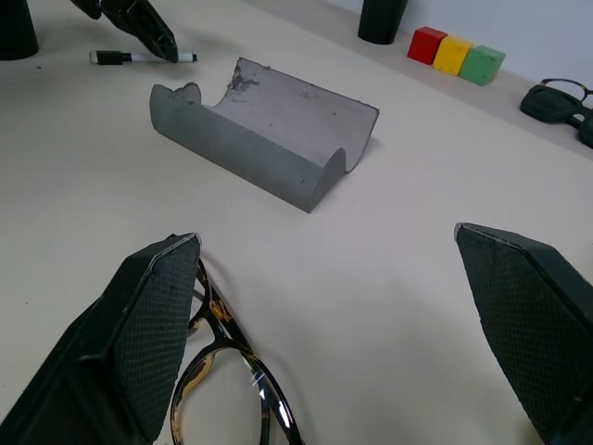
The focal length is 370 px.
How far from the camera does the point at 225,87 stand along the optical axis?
36.7 centimetres

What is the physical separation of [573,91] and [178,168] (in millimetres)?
542

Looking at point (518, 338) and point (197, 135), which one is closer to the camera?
point (518, 338)

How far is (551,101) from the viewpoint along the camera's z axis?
16.22 inches

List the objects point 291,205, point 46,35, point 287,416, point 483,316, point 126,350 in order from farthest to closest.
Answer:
1. point 46,35
2. point 291,205
3. point 287,416
4. point 483,316
5. point 126,350

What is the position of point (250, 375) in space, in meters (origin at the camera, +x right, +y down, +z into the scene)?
(-0.016, 0.066, 0.157)

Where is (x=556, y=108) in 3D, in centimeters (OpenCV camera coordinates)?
(30.3, -12.8, 40.7)

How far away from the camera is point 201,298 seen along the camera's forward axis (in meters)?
0.182

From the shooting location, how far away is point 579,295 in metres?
0.063

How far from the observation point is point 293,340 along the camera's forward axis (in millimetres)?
171

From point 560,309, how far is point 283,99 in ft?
0.954

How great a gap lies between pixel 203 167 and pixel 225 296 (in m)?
0.115

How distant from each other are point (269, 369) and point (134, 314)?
4.30 inches

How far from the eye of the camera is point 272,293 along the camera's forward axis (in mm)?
190

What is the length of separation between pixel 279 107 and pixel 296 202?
4.81 inches

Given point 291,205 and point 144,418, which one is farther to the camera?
point 291,205

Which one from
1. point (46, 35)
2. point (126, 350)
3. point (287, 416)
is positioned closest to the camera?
point (126, 350)

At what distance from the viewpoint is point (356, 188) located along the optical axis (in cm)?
26.8

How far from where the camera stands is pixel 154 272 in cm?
7.3

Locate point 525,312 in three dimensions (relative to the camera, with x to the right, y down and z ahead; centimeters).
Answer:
(4.7, 1.8, 7.1)

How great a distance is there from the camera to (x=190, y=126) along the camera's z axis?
0.876 ft

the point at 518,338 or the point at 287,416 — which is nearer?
the point at 518,338
